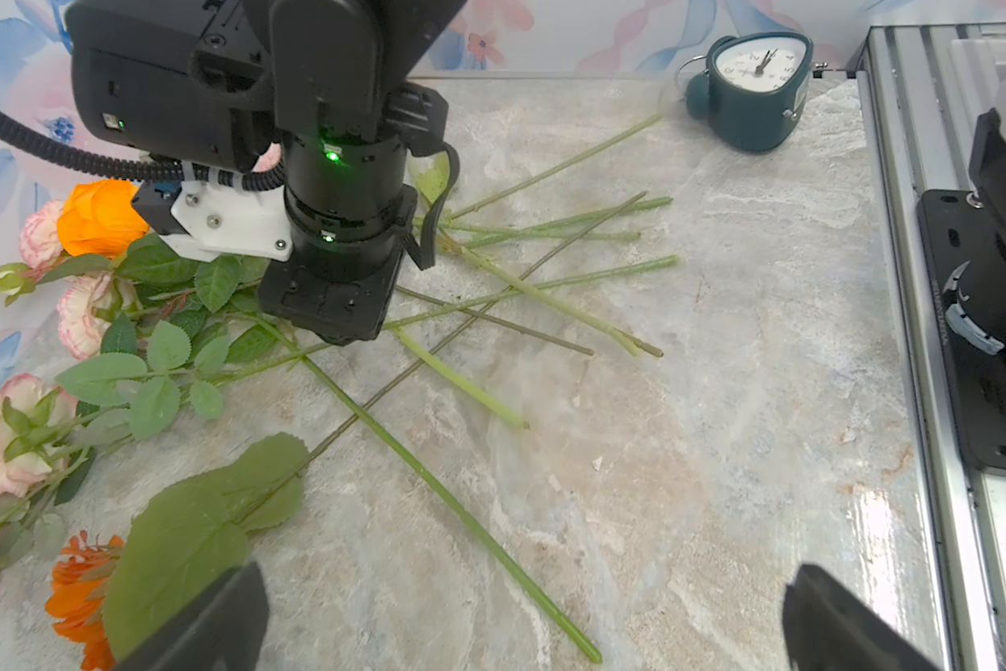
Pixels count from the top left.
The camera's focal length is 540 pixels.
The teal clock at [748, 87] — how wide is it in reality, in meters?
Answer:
That'd be about 0.091 meters.
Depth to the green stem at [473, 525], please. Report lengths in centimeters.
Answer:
I'd say 33.1 centimeters.
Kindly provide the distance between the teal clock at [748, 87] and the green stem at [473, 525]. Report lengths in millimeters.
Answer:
About 368 millimeters apart.
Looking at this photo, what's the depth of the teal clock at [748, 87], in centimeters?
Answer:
It's about 43.4 centimeters away.
